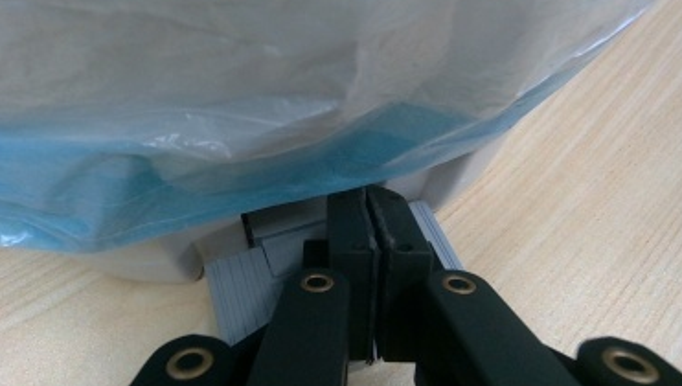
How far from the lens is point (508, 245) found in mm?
132

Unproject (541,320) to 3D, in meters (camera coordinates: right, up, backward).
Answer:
(0.058, -0.037, -0.118)

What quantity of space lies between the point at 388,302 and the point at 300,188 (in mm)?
29

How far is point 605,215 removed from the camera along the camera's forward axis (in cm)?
14.1

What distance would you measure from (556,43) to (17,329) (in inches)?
5.53

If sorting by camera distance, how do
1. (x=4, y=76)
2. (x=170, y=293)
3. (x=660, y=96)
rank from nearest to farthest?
1. (x=4, y=76)
2. (x=170, y=293)
3. (x=660, y=96)

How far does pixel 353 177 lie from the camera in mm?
71

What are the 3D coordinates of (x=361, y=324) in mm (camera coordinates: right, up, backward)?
(4, -27, -81)

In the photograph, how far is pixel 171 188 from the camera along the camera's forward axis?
0.204ft

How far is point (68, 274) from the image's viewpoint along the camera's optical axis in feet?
0.38

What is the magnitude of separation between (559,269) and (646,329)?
2.7 centimetres

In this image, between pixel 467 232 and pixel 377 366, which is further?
pixel 467 232

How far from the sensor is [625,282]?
0.416 feet

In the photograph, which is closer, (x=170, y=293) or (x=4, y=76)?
(x=4, y=76)

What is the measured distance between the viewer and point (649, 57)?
0.647ft

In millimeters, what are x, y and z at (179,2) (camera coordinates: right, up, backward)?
(-16, 18, -38)

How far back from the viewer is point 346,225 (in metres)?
0.09

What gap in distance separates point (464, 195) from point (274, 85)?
110 mm

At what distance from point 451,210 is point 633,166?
0.255ft

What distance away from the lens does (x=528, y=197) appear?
0.14m

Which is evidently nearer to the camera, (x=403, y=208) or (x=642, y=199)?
(x=403, y=208)

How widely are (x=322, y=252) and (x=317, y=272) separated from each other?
0.60 inches

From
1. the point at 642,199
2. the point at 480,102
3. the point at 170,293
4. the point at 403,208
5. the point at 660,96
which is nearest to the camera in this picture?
the point at 480,102
